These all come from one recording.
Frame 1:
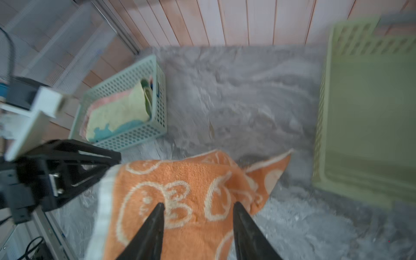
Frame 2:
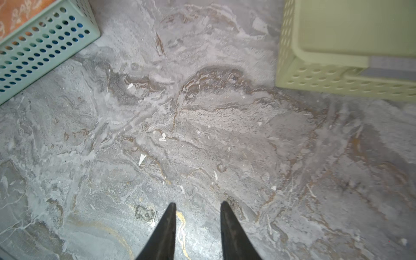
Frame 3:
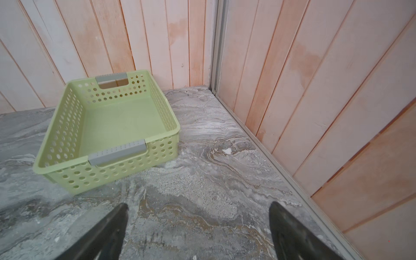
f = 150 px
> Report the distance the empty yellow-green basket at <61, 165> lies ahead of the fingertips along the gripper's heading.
The empty yellow-green basket at <61, 165> is 3.8 in ahead.
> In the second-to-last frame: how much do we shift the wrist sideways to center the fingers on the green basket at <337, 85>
My estimate is 7.0 in right.
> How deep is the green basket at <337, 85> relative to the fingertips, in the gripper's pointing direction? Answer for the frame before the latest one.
The green basket at <337, 85>: 4.8 in.
